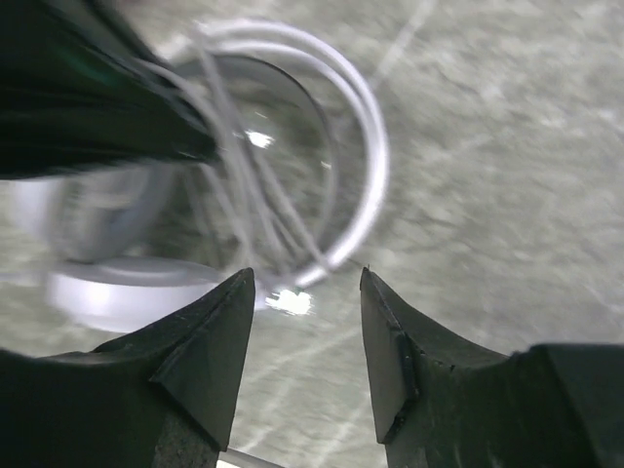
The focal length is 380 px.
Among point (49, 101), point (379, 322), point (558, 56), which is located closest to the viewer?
point (379, 322)

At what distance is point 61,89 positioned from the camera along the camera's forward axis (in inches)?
4.76

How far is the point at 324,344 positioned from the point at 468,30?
0.776ft

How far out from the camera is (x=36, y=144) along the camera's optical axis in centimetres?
12.9

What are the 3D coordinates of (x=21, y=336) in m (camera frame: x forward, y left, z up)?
(0.323, 0.254, -0.089)

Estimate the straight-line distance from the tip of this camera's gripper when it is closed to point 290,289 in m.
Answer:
0.133

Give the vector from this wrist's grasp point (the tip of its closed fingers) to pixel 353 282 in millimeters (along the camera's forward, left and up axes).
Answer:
(121, -29, -17)

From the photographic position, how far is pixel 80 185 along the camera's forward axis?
0.204 metres

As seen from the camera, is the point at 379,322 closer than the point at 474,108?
Yes

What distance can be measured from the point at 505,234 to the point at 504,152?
0.054 m

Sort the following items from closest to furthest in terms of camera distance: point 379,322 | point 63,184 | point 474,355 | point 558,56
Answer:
point 474,355, point 379,322, point 63,184, point 558,56

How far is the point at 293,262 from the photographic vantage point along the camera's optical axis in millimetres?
278

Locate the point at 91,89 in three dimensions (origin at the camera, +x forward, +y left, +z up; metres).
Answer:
(0.124, 0.074, 0.047)

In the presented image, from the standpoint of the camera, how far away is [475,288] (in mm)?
256

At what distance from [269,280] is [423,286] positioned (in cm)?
10.9

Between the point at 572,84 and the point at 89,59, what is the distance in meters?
0.268

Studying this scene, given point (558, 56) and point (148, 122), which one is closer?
point (148, 122)

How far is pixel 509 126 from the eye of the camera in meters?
0.250

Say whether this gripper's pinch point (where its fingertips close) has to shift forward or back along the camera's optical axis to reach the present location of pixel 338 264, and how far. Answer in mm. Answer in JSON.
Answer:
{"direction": "forward", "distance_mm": 123}

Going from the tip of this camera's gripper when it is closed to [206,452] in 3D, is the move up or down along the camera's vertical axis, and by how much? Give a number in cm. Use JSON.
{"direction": "down", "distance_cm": 3.4}

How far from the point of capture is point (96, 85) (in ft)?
0.404

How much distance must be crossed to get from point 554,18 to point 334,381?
0.284m

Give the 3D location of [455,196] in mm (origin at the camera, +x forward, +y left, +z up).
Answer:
(257, -92, 24)

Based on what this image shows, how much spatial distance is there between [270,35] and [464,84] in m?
0.142

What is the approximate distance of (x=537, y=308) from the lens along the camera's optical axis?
0.249 m

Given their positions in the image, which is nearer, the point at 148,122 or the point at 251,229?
the point at 148,122

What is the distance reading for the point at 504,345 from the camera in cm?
25.3
